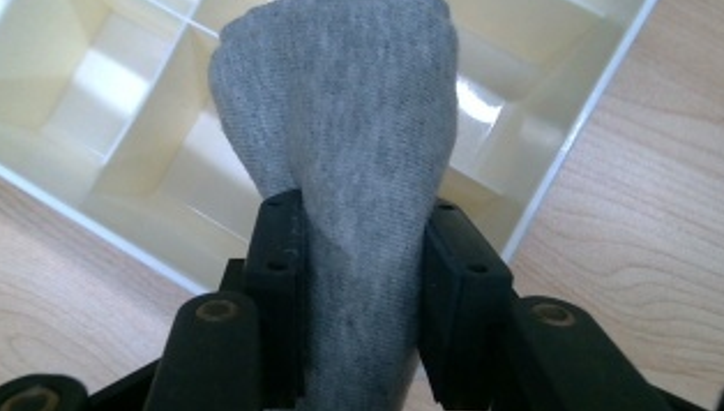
Please report the distance between the lens and point (107, 222).
=> 13.0 centimeters.
What's the distance from my viewpoint to point (287, 109)?
=> 9.2 centimeters.
Can you see whether point (517, 58) or point (174, 257) is farther from the camera?
=> Point (517, 58).
I'm wondering how far point (499, 35) is from point (517, 58).
=> 1.4 centimeters.
If you measured from the camera, would point (383, 100) or point (709, 280) be closer?
=> Point (383, 100).
